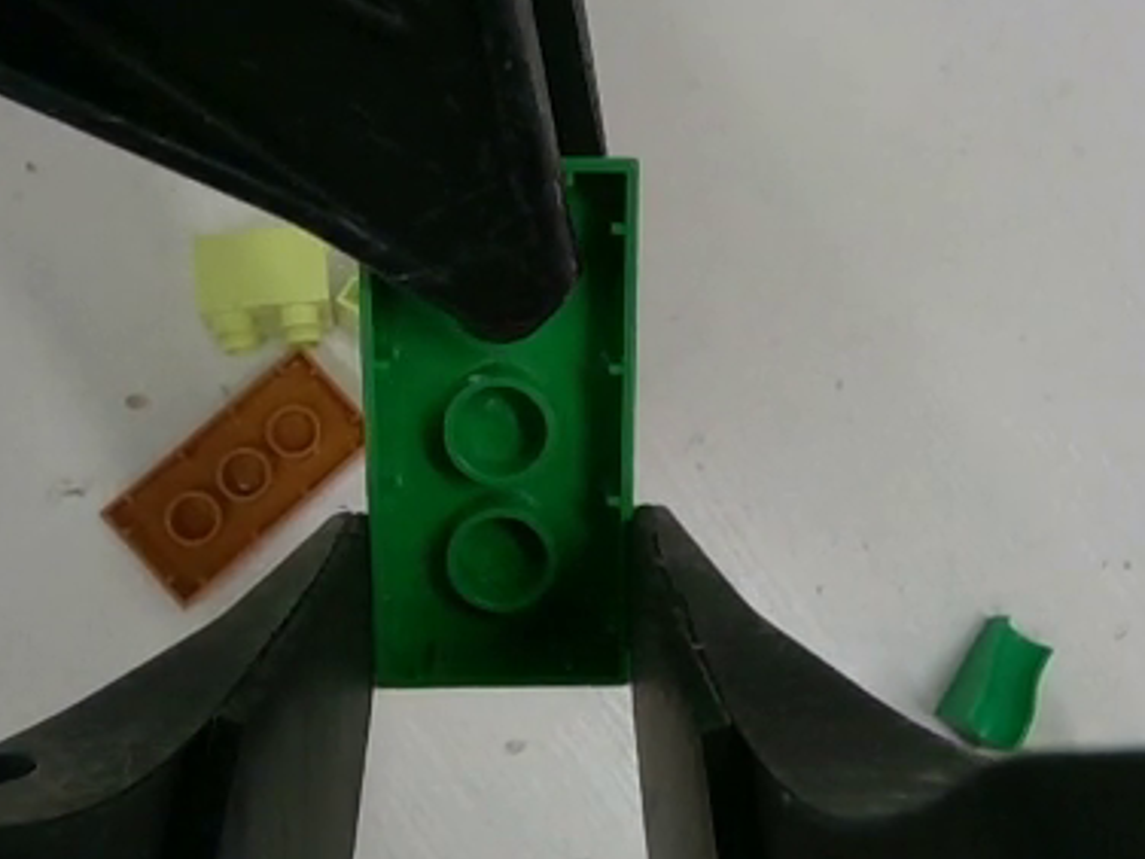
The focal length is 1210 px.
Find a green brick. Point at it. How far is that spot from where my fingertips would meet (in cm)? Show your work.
Where the fingertips would meet: pixel (505, 539), depth ≈ 14.9 cm
Green brick: pixel (497, 443), depth ≈ 14.2 cm
Forward = object depth − fingertip depth = 14.2 − 14.9 = -0.7 cm
Right of the fingertips ≈ -0.1 cm
Down from the fingertips ≈ -1.2 cm
Distance = √(forward² + right² + down²) = √((-0.7)² + (-0.1)² + (-1.2)²) = 1.4 cm
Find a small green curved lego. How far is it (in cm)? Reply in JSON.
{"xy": [985, 708], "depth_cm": 30.5}
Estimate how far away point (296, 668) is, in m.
0.098
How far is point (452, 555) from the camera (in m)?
0.140
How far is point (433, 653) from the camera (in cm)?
14.5
